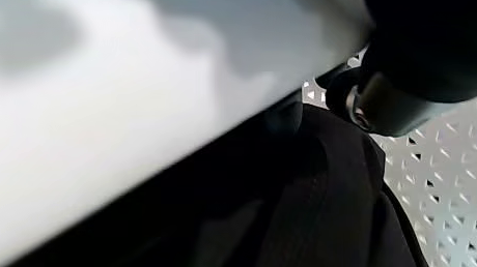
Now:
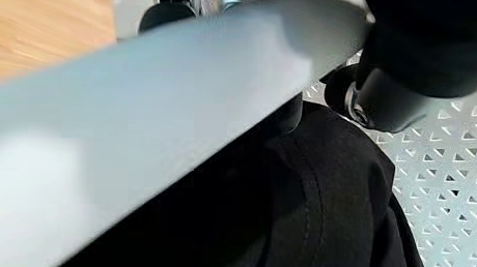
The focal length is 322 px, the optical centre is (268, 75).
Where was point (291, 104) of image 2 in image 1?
on the gripper
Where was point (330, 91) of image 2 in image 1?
on the gripper
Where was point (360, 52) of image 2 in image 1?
on the gripper
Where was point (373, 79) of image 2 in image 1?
on the gripper
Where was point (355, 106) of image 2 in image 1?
on the gripper
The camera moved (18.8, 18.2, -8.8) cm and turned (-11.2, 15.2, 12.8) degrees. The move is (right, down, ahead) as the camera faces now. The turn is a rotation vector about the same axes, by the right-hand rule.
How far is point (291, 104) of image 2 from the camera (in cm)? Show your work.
Same point in image 1: it moves with the camera, so can't triangulate
Depth by eye ≈ 10.8 cm
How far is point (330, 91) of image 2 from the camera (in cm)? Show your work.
Same point in image 1: it moves with the camera, so can't triangulate
Depth by eye ≈ 11.7 cm
